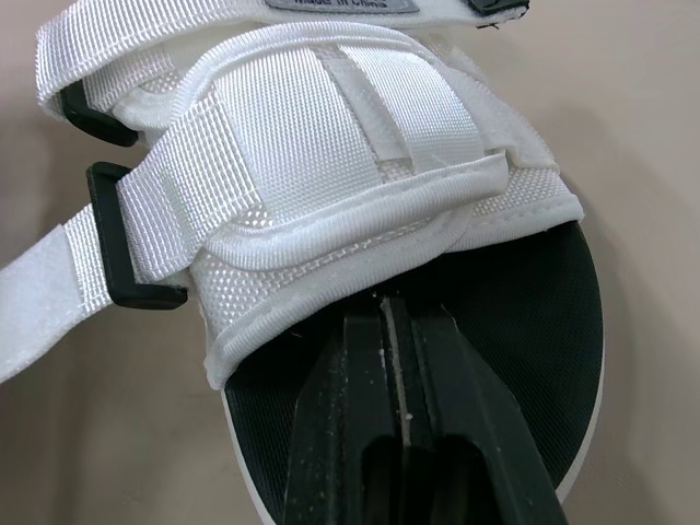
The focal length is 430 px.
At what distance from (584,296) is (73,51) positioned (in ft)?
0.441

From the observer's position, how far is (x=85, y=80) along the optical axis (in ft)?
0.338

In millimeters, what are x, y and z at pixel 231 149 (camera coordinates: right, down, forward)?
(-23, -21, 82)

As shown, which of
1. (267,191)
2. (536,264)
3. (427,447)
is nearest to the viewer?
(427,447)

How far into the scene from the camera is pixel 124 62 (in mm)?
100

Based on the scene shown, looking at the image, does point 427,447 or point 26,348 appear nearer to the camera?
point 427,447

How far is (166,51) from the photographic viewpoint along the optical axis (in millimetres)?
100

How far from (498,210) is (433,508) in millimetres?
65

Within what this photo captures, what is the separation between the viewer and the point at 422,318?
7.7cm

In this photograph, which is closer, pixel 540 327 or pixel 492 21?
pixel 540 327

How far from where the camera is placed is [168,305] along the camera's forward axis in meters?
0.087

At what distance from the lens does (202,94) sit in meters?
0.086

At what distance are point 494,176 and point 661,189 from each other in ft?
0.330

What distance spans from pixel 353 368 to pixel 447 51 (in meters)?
0.110

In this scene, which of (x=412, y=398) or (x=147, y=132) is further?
(x=147, y=132)

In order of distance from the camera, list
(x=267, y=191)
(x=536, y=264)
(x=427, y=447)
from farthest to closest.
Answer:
(x=536, y=264) > (x=267, y=191) > (x=427, y=447)

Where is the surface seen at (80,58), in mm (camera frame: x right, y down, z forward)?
(-61, -45, 96)

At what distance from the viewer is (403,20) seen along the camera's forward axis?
0.381 ft

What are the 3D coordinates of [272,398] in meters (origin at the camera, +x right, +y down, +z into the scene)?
(-0.016, 0.030, 0.089)

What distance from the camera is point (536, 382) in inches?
3.71

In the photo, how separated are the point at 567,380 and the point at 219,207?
0.276 ft

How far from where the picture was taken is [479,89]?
0.108 meters

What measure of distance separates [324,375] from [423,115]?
5.7 centimetres
